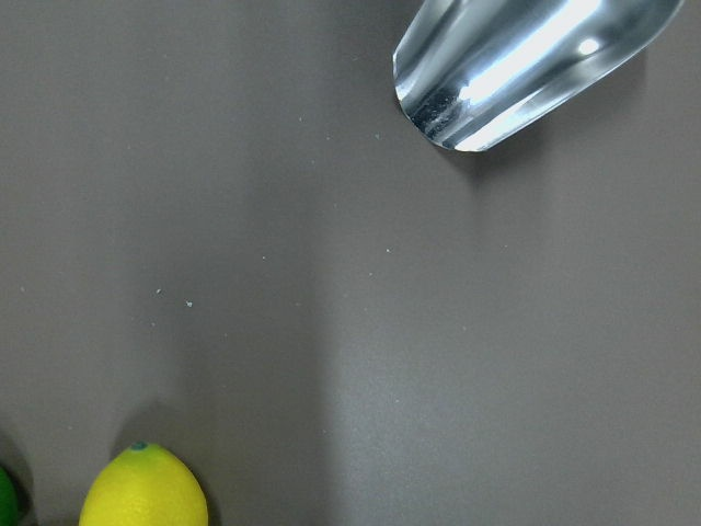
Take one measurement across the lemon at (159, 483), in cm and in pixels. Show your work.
True size ≈ 5.3 cm
Endpoints: (93, 483), (197, 483)
Size in pixels = 197 − 93 = 104 px
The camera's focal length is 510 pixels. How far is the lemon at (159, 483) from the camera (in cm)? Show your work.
Distance from the camera = focal length × true size / size in pixels = 510 × 5.3 / 104 = 26.0 cm
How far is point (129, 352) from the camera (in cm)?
30.3
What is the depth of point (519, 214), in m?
0.28
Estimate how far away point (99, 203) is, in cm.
29.5
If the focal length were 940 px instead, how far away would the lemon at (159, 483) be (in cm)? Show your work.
Distance from the camera = focal length × true size / size in pixels = 940 × 5.3 / 104 = 47.9 cm
